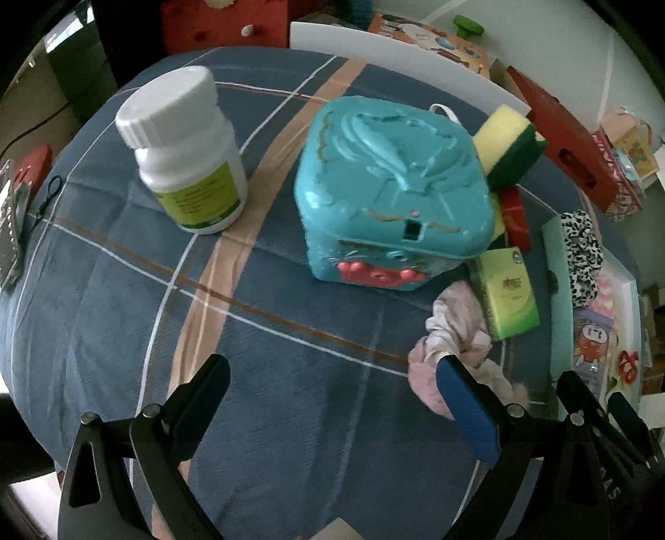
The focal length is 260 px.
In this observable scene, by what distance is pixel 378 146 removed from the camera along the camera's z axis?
8.4cm

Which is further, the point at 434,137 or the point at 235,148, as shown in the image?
the point at 235,148

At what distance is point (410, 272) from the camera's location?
0.376ft

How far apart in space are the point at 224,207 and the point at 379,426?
161 mm

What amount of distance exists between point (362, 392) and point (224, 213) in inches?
5.37

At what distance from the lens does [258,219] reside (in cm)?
16.4

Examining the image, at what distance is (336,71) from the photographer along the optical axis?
23.5cm

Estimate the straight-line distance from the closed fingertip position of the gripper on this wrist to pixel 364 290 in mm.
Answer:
48

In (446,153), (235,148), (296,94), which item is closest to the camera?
(446,153)

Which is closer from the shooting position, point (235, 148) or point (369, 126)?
point (369, 126)

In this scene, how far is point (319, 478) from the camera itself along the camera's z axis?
0.121 meters

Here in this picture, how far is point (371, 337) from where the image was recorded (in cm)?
15.1

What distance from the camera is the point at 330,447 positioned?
12.8 centimetres

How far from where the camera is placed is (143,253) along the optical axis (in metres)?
0.148

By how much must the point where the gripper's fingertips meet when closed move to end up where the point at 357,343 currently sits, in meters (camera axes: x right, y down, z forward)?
(0.016, -0.001, 0.018)

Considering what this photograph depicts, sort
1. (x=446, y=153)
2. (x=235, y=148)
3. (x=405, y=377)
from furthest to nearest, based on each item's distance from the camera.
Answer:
(x=405, y=377) > (x=235, y=148) > (x=446, y=153)

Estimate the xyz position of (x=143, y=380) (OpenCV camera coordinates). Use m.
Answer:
(-0.120, 0.060, 0.123)

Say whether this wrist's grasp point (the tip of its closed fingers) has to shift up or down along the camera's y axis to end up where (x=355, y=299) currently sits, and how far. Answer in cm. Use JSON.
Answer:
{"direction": "up", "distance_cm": 2.6}

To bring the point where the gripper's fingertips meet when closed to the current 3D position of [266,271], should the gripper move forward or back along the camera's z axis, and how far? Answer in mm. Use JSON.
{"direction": "forward", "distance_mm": 24}

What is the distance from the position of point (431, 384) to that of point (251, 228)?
14.6 cm

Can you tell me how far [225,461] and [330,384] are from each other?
0.082 metres

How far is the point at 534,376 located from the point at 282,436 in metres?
0.200

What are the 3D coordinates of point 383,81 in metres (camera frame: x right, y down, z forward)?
(0.066, -0.257, 0.240)

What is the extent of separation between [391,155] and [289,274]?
9.6cm

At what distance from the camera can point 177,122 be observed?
0.251 ft

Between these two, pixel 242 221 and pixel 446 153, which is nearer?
pixel 446 153

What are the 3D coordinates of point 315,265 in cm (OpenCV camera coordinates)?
(-0.8, -1.1, 13.6)
